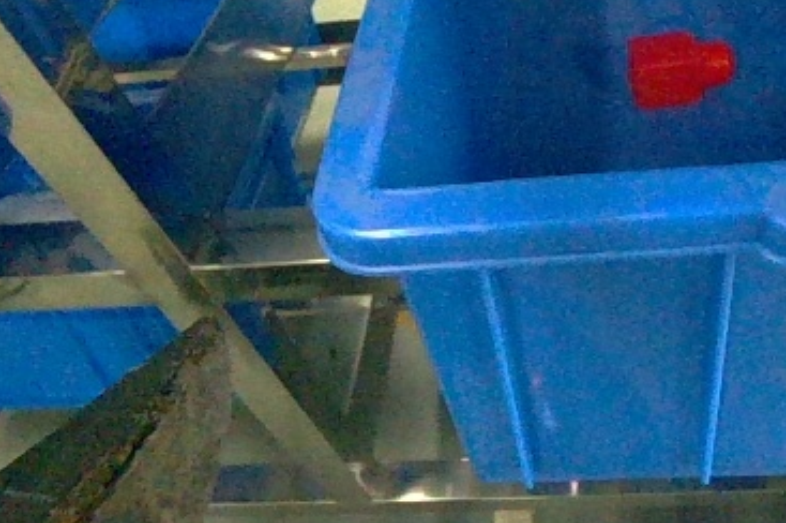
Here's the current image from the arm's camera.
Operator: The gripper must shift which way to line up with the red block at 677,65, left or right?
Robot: Right, judging by the image.
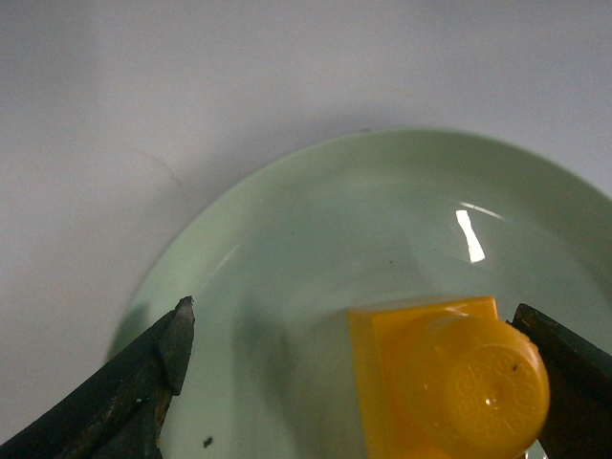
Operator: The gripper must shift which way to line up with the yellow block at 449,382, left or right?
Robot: Right, judging by the image.
